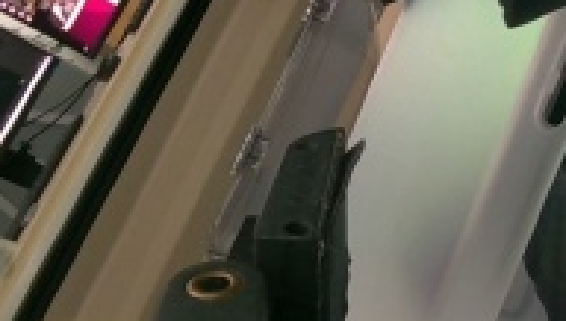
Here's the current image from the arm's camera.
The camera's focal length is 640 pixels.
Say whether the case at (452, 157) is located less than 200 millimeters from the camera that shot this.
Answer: Yes
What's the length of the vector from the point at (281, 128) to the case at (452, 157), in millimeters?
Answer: I get 289 millimeters.
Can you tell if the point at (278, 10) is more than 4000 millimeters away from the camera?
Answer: No
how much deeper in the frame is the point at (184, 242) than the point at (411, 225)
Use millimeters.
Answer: By about 1395 millimeters.
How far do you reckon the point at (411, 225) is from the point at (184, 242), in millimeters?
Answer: Around 1426 millimeters.
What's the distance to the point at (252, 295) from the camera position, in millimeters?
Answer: 71 millimeters, roughly.
